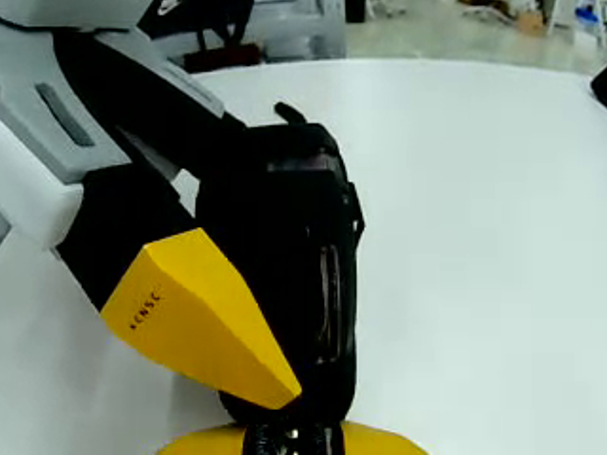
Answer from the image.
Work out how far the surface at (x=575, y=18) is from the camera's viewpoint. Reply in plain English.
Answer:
The estimated depth of the surface at (x=575, y=18) from the camera is 329.6 cm.
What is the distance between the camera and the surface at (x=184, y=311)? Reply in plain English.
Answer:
In this image, the depth of the surface at (x=184, y=311) is roughly 8.5 cm.
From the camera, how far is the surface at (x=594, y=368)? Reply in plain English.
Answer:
From the viewpoint of this photo, the surface at (x=594, y=368) is 13.7 cm away.
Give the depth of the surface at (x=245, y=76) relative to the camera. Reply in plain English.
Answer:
The estimated depth of the surface at (x=245, y=76) from the camera is 42.2 cm.
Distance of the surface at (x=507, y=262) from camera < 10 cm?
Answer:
Nope.
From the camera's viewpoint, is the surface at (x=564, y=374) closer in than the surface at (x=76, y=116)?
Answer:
Nope.
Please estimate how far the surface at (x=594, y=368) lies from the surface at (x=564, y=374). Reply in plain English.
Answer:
From the surface at (x=594, y=368) to the surface at (x=564, y=374) it is 1.8 cm.
